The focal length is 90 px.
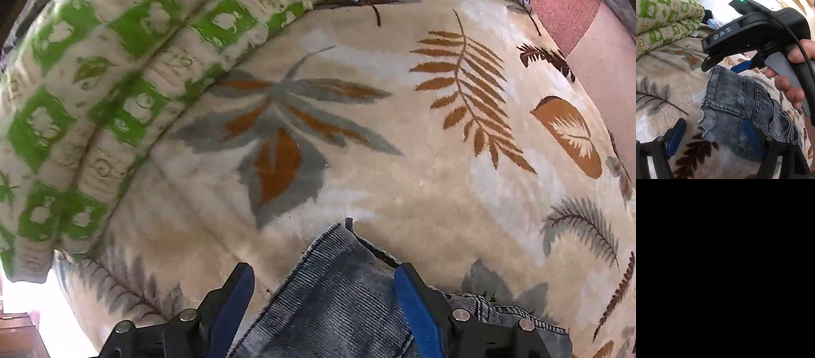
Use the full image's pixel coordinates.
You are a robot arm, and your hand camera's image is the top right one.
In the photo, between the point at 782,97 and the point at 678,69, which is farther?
the point at 782,97

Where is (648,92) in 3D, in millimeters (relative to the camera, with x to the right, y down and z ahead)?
(-109, 3, 100)

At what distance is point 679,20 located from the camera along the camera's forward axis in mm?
215

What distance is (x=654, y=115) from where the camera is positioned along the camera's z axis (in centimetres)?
8.8

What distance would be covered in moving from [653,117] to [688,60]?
0.533ft

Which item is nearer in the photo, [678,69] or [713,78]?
[713,78]

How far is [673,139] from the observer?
6.4cm

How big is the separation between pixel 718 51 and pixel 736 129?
3.85 inches

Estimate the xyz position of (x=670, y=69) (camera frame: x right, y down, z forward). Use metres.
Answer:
(-0.103, -0.040, 0.154)

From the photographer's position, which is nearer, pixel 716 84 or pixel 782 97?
pixel 716 84

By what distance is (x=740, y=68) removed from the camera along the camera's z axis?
0.196m

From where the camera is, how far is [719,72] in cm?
15.7

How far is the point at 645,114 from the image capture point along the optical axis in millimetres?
82

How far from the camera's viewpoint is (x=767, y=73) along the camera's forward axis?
4.64 inches

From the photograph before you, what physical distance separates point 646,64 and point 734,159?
0.230 m

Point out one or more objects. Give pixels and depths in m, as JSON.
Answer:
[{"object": "jeans", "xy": [734, 99], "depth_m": 0.138}]

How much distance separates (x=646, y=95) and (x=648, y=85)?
0.018 meters

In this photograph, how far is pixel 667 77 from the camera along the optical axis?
138 millimetres
